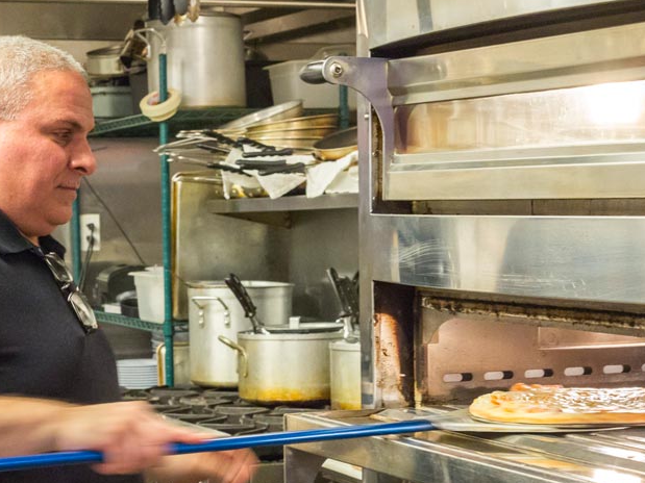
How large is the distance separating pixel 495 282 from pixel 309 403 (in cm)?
180

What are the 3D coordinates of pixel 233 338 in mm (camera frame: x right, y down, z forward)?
(-268, 295, 3705)

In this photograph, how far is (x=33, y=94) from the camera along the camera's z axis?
6.13 ft

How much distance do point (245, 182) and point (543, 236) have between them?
7.34 ft

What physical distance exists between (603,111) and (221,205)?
254 centimetres

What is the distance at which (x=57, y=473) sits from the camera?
5.84 feet

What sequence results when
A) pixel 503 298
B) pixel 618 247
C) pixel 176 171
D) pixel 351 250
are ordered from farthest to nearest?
pixel 176 171, pixel 351 250, pixel 503 298, pixel 618 247

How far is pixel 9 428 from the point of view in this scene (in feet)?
5.03

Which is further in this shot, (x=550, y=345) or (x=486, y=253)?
(x=550, y=345)

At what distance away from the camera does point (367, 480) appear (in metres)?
1.89

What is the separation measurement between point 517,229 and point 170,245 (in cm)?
263

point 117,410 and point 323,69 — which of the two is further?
point 323,69

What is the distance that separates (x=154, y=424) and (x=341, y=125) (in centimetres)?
248

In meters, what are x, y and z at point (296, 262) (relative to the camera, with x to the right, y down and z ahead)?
(-0.09, 0.07, 4.21)

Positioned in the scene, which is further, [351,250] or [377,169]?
[351,250]

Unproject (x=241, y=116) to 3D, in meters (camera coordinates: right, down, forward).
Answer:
(-0.28, -0.43, 4.16)

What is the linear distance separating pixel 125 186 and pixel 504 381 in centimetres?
327

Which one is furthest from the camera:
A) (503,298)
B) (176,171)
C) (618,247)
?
(176,171)

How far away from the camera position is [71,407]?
1.55 m

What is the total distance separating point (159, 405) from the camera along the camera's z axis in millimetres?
3411

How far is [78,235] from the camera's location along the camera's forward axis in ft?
16.2

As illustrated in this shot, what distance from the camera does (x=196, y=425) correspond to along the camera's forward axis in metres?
2.91

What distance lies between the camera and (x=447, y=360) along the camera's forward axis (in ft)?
6.21
